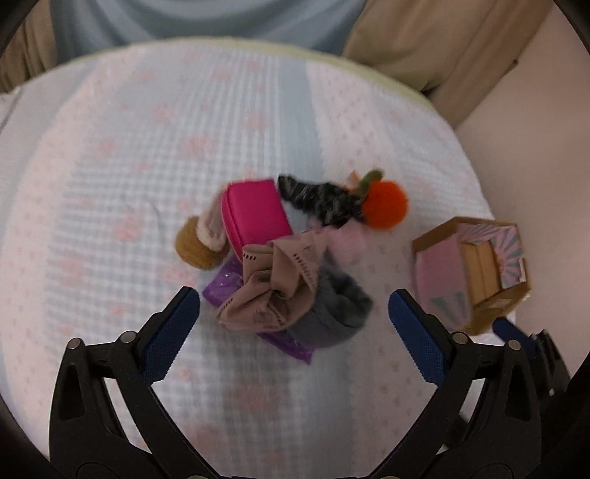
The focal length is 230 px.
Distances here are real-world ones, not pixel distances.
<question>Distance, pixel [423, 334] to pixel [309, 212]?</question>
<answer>26.9 cm</answer>
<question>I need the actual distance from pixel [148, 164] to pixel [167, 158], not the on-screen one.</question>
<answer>3.3 cm</answer>
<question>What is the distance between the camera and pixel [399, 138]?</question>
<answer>53.9 cm</answer>
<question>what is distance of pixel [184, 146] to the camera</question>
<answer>32.6 cm</answer>
